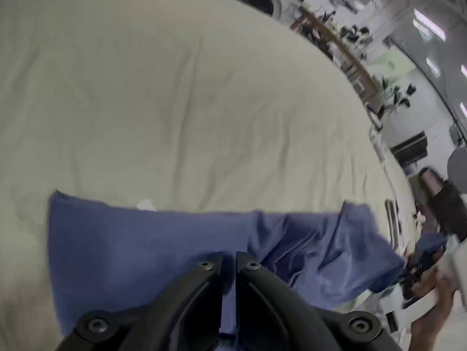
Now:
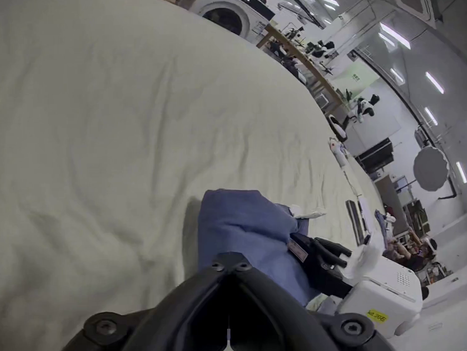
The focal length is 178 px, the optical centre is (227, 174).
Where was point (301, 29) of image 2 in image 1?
[334, 12]
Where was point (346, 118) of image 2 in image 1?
[382, 107]
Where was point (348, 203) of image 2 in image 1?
[387, 202]
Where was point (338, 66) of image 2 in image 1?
[373, 52]
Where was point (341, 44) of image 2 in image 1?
[376, 30]
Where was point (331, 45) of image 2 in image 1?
[366, 30]
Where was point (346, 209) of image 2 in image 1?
[385, 209]
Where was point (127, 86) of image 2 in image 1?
[146, 70]
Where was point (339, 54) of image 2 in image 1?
[374, 40]
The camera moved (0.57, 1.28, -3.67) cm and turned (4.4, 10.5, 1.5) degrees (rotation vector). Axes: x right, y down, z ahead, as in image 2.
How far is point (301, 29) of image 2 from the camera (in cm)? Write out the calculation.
In image 1: (334, 12)
Lens distortion: too large to triangulate
Depth by eye ≈ 465.2 cm
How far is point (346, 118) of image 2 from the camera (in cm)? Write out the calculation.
In image 1: (382, 107)
Lens distortion: too large to triangulate
Depth by eye ≈ 345.3 cm
